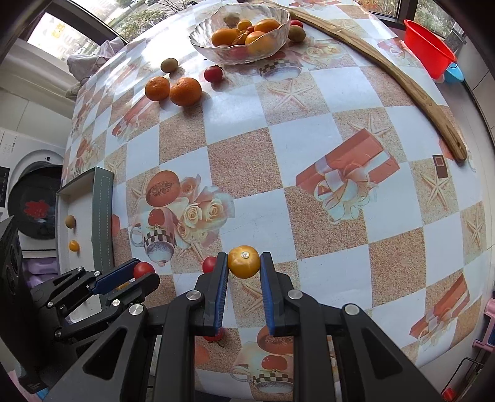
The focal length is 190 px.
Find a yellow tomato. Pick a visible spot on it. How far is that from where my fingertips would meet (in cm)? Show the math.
Where the fingertips would meet: pixel (244, 263), depth ≈ 12.9 cm
Yellow tomato: pixel (243, 260), depth ≈ 11.6 cm
Ahead = object depth − fingertip depth = 11.6 − 12.9 = -1.3 cm
Right of the fingertips ≈ -0.1 cm
Down from the fingertips ≈ -0.6 cm
Straight-line distance = √(ahead² + right² + down²) = √((-1.3)² + (-0.1)² + (-0.6)²) = 1.4 cm
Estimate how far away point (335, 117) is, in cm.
15.3
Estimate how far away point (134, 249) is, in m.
0.21
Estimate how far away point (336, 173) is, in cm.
15.1
